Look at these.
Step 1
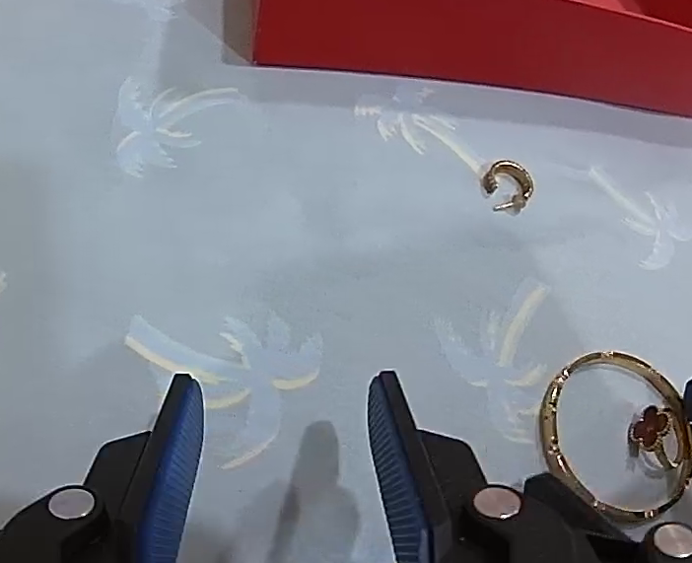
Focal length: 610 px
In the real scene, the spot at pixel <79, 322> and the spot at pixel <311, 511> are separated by 3 inches, point to point.
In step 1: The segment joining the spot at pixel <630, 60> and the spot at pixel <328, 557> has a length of 9 inches.
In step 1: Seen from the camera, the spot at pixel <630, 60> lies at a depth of 9 inches.
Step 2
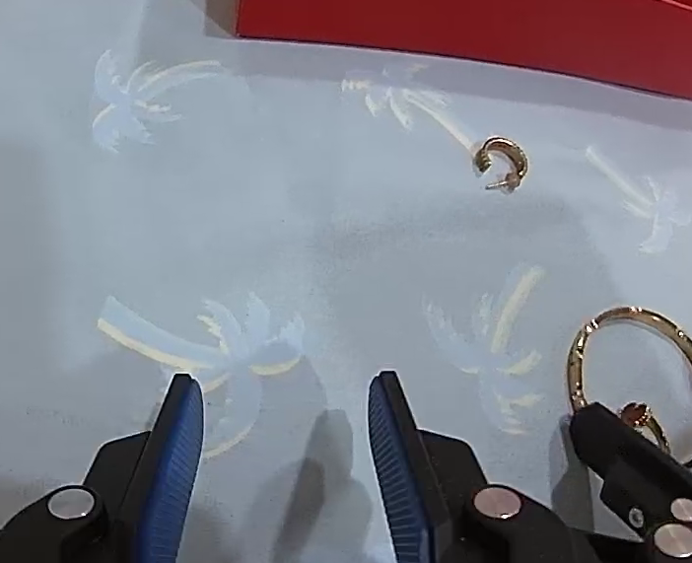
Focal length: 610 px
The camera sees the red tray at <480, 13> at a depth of 8 inches.
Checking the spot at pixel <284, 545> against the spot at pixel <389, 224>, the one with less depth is the spot at pixel <284, 545>.
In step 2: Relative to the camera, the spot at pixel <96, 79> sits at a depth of 7 inches.
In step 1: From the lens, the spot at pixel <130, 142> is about 7 inches away.
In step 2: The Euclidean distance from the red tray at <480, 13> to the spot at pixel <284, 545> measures 7 inches.
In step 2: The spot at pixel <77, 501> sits 3 inches from the camera.
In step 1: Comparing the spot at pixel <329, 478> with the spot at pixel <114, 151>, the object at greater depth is the spot at pixel <114, 151>.
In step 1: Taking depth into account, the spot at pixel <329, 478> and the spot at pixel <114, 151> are 5 inches apart.
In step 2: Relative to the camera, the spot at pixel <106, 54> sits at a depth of 7 inches.
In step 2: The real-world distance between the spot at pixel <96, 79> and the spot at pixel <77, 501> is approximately 6 inches.
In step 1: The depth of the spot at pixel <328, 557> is 5 inches.
